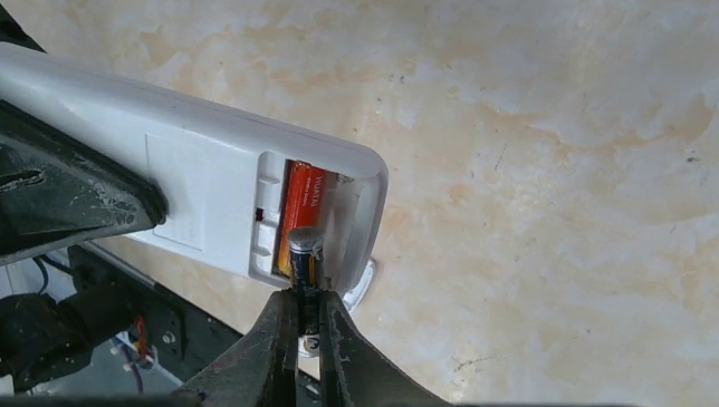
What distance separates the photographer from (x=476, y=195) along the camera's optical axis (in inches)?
11.21

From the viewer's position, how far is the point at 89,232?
0.471 ft

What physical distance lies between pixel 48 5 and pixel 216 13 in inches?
8.34

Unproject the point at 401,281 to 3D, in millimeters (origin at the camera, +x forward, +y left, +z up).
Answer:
(332, -28, -54)

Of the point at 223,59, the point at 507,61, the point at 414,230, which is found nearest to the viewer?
the point at 507,61

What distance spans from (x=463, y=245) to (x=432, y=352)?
0.089m

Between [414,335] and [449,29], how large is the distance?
20.1 cm

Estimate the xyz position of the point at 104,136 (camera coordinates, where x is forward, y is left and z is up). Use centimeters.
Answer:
(13.5, 7.4, 1.9)

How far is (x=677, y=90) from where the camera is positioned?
22.3cm

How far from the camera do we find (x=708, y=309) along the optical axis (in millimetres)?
245

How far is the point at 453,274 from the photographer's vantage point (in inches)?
12.17

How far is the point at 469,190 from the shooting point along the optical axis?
28.6 cm

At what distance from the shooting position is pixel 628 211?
0.248 m

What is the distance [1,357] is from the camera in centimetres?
40.4

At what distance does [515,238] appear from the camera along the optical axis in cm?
28.1

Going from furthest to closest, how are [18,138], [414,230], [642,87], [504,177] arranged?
[414,230], [504,177], [642,87], [18,138]

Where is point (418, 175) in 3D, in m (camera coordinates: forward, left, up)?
(0.299, -0.035, 0.017)

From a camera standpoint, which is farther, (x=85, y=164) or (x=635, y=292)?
(x=635, y=292)

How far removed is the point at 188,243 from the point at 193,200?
1.8 centimetres

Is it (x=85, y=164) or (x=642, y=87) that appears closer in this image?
(x=85, y=164)

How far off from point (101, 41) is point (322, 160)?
37.6 centimetres

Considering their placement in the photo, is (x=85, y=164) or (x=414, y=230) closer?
(x=85, y=164)
